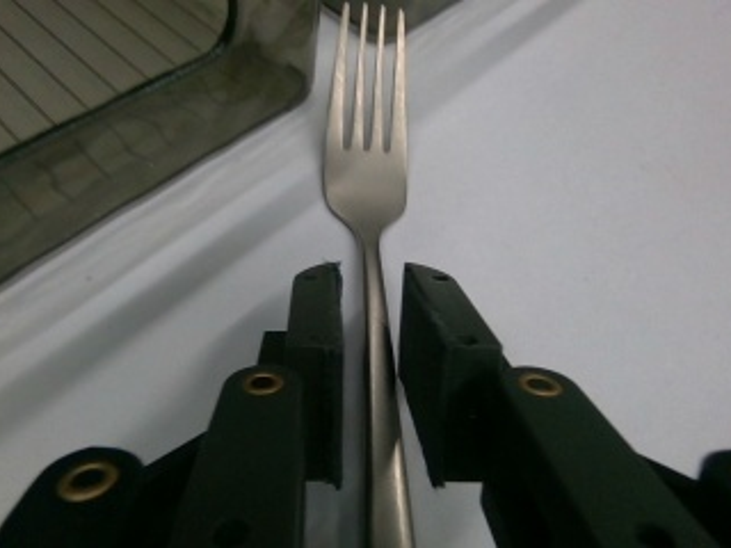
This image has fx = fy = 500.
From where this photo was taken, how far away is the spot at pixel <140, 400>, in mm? Maybe 104mm.
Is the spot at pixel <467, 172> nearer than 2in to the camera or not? nope
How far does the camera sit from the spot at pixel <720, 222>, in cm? The camera is 15.7cm from the spot at pixel <720, 222>.
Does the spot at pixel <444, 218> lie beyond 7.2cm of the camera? yep
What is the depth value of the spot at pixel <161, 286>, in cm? I'd estimate 11.8cm.
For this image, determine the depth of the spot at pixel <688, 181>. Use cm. It's 16.4cm away.
